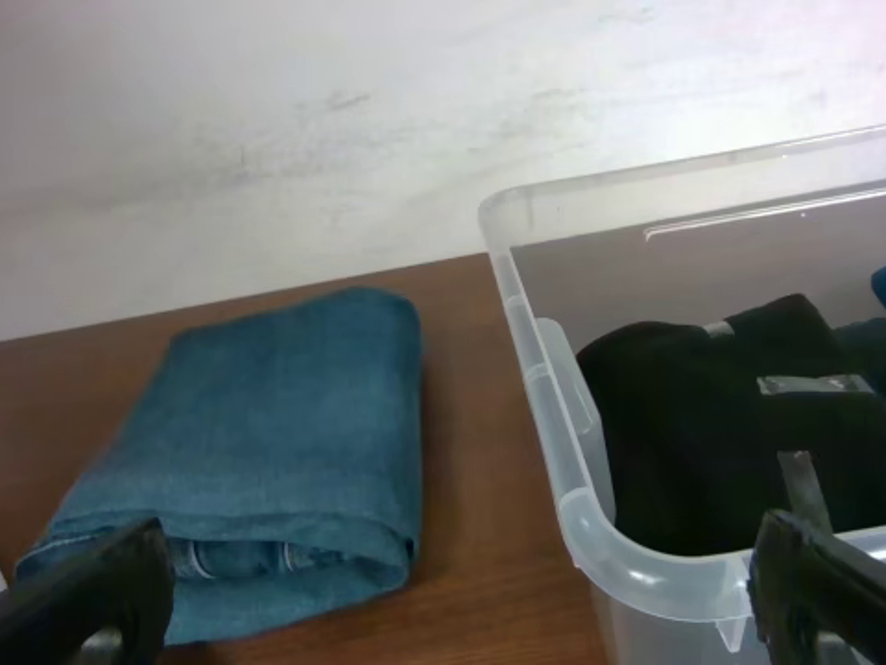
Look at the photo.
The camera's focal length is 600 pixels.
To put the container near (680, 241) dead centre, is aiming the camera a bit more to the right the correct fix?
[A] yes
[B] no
A
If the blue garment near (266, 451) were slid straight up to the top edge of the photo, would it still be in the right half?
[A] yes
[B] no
B
